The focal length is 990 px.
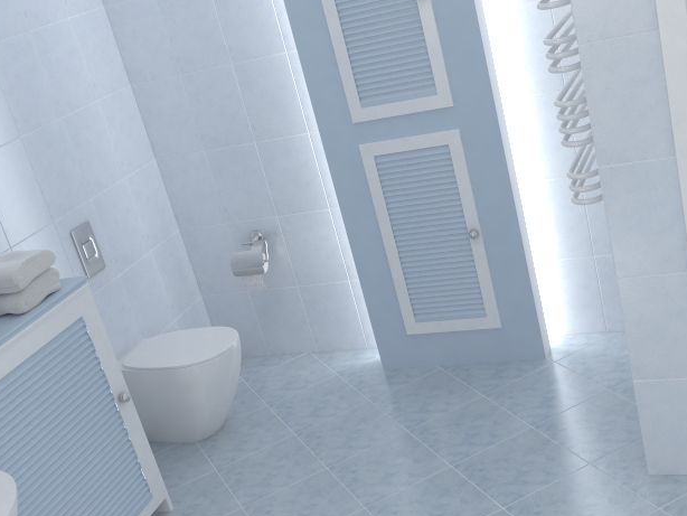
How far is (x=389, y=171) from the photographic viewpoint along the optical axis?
3.80m

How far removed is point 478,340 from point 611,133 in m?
1.49

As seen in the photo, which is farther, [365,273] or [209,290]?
[209,290]

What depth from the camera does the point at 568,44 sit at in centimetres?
312

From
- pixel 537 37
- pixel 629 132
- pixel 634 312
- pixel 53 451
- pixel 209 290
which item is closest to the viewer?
pixel 629 132

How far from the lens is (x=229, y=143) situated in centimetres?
424

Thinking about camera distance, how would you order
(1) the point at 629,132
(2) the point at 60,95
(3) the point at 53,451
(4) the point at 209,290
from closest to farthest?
(1) the point at 629,132 → (3) the point at 53,451 → (2) the point at 60,95 → (4) the point at 209,290

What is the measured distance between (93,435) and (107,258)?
1.00 metres

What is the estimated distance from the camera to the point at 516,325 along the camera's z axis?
3873 mm

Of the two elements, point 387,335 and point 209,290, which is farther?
point 209,290

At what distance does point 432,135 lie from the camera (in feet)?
12.1

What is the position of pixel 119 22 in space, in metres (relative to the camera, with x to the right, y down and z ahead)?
(-0.93, -0.97, 4.19)

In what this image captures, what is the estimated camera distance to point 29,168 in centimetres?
368

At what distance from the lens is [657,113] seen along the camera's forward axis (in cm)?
258

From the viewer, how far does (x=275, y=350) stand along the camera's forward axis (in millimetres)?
4594

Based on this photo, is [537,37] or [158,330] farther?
[158,330]

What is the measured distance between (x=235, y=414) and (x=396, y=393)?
0.70 meters

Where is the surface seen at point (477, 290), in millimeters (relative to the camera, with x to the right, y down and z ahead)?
(523, 127, 3869)

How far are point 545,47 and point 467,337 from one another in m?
1.16

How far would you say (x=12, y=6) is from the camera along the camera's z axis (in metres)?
3.70

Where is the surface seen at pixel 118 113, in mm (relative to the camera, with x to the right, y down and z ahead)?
(-940, -600, 4194)

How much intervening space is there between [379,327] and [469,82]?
1.10m

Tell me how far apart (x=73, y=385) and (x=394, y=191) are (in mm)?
1413
